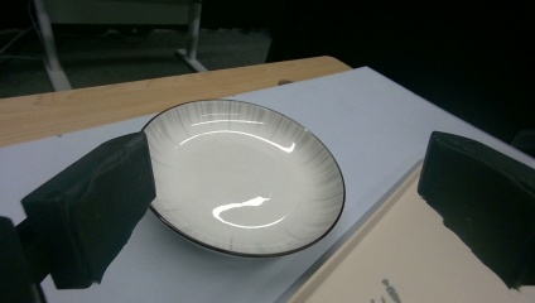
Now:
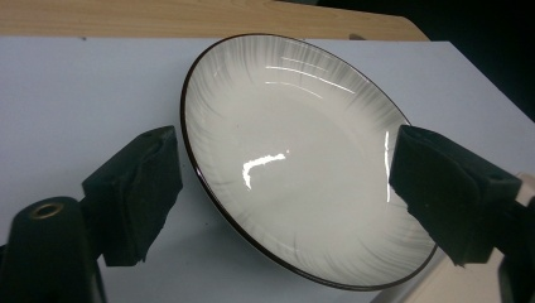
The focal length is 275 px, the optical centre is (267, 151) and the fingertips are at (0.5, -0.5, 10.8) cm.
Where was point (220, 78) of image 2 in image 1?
[162, 139]
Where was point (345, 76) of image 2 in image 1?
[263, 116]
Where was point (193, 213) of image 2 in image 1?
[150, 236]
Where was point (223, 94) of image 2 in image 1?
[167, 149]
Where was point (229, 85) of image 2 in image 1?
[170, 142]
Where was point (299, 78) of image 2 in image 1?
[228, 125]
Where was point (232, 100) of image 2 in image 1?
[176, 153]
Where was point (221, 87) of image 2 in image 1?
[164, 145]
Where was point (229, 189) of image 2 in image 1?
[176, 213]
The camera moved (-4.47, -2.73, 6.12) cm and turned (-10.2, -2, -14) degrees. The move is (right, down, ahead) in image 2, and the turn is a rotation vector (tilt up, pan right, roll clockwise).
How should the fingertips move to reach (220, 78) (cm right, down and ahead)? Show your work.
In image 1: (162, 139)
Lens distortion: small
With the camera's turn undone = (162, 139) rotated by (10.2, 2, 14) degrees = (182, 65)
Shift in x = 182 − 220 = -38 px
Pixels from centre = 182 − 267 = -85 px
Depth = (focal length × move right − pixels from centre × move ahead) ÷ shift = (275 × (-4.47) − (-85) × 6.12) ÷ (-38) = (-1229.25 − (-520.2)) ÷ (-38) = -709.05 ÷ (-38) = 18.7 cm
Right of the camera = (x − centre x) × depth ÷ focal length = (220 − 267) × 18.7 ÷ 275 = -3.2 cm
Down from the camera = (y − centre y) × depth ÷ focal length = (78 − 151) × 18.7 ÷ 275 = -5.0 cm
Offset = (right, down, depth) − fingertips = (-3.2, -5.0, 18.7) − (0.5, -0.5, 10.8) = (-3.7, -4.5, 7.9) cm
Between the fingers? no
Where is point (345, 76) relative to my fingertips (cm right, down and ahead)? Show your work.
In image 1: (263, 116)
Lens distortion: small
With the camera's turn undone = (263, 116) rotated by (10.2, 2, 14) degrees = (288, 66)
Shift in x = 288 − 345 = -57 px
Pixels from centre = 288 − 267 = 21 px
Depth = (focal length × move right − pixels from centre × move ahead) ÷ shift = (275 × (-4.47) − 21 × 6.12) ÷ (-57) = (-1229.25 − 128.52) ÷ (-57) = -1357.77 ÷ (-57) = 23.8 cm
Right of the camera = (x − centre x) × depth ÷ focal length = (345 − 267) × 23.8 ÷ 275 = 6.8 cm
Down from the camera = (y − centre y) × depth ÷ focal length = (76 − 151) × 23.8 ÷ 275 = -6.5 cm
Offset = (right, down, depth) − fingertips = (6.8, -6.5, 23.8) − (0.5, -0.5, 10.8) = (6.3, -6.0, 13.0) cm
Between the fingers? no
